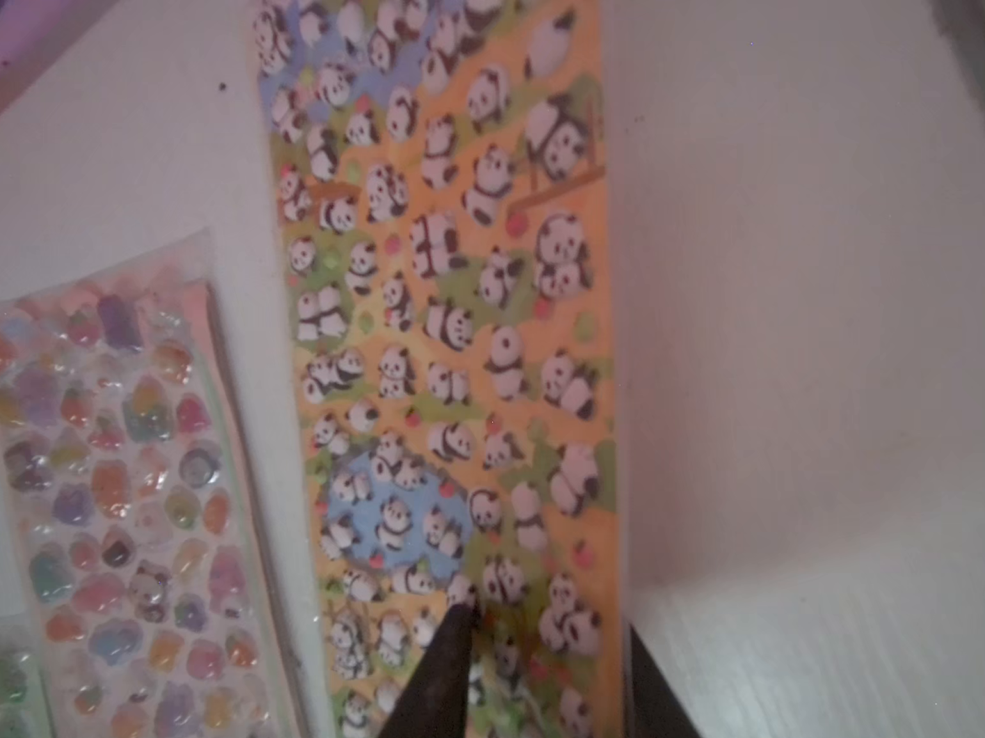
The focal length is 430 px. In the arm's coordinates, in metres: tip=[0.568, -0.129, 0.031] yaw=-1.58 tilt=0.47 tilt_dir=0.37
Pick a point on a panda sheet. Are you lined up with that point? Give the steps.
Panda sheet: at (442, 279)
Where the gripper would land: (534, 628)
Error right in the image ≈ -0.019 m
Error up in the image ≈ 0.071 m
Image right, in the arm's axes = (cos(yaw), sin(yaw)) = (cos(-1.58), sin(-1.58)) = (-0.009, -1.000)
Image up, in the arm's axes = (-sin(yaw), cos(yaw)) = (1.000, -0.009)
Move = error right * image right + error up * image up = -0.019 * (-0.009, -1.000) + 0.071 * (1.000, -0.009) = (0.071, 0.018) m
New position = tip + move = (0.568, -0.129) + (0.071, 0.018) = (0.639, -0.111) m
Length of the move = sqrt(0.071^2 + 0.018^2) = 0.073 m
Lined up (within 0.02 m)? 0.073 >= 0.02, so no
